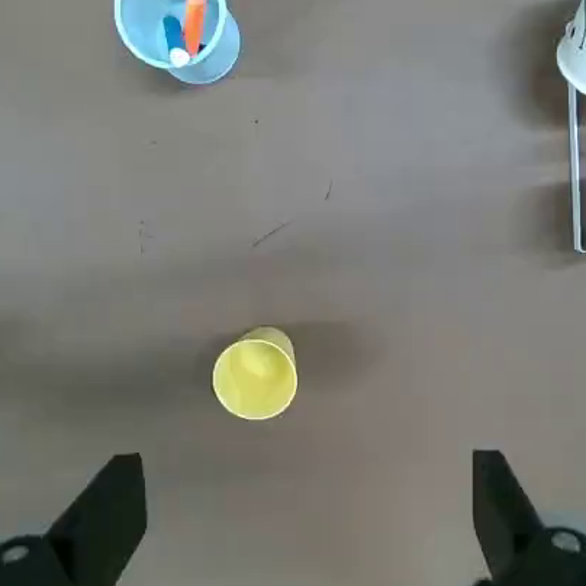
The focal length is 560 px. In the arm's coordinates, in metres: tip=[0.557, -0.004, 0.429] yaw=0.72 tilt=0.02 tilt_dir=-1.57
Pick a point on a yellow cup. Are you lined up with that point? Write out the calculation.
Yellow cup: at (257, 374)
Going straight down, the gripper lands at: (342, 258)
Error right in the image ≈ -0.087 m
Error up in the image ≈ -0.116 m
Image right, in the arm's axes = (cos(yaw), sin(yaw)) = (cos(0.72), sin(0.72)) = (0.752, 0.659)
Image up, in the arm's axes = (-sin(yaw), cos(yaw)) = (-0.659, 0.752)
Move = error right × image right + error up × image up = -0.087 × (0.752, 0.659) + (-0.116) × (-0.659, 0.752) = (0.011, -0.145) m
Goal = tip + move = (0.557, -0.004) + (0.011, -0.145) = (0.568, -0.149) m
Distance to move = √(0.011² + (-0.145)²) = 0.145 m
Lined up (within 0.02 m)? 0.145 ≥ 0.02, so no
